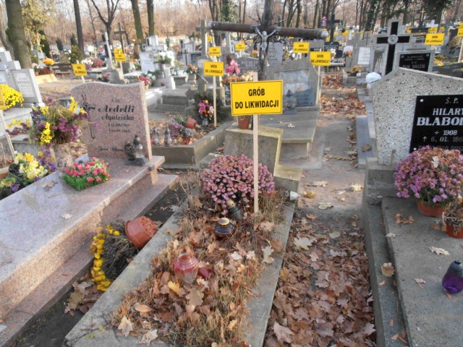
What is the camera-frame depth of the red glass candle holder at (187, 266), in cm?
197.8
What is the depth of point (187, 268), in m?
1.91
